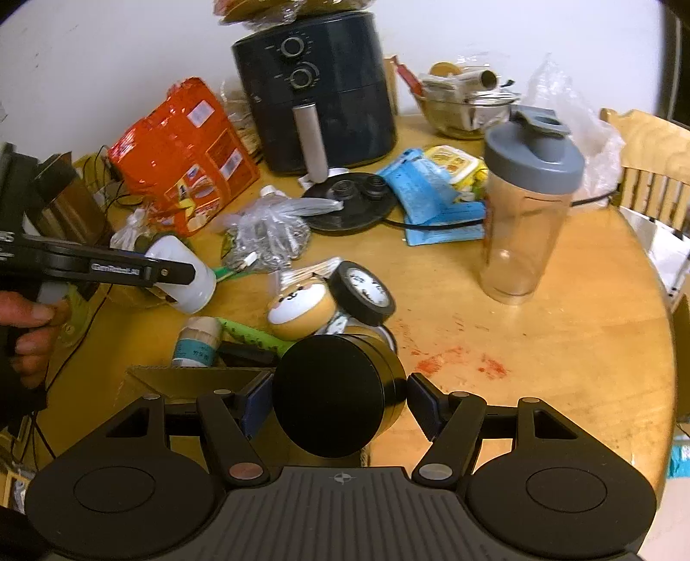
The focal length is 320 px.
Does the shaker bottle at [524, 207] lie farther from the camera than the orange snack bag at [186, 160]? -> Nope
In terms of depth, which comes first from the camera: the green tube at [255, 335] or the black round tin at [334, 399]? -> The black round tin
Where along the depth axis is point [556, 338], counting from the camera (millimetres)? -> 284 millimetres
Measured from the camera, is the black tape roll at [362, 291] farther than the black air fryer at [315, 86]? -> Nope
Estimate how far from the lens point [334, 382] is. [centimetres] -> 12.2 centimetres
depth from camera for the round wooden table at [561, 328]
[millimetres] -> 289 millimetres
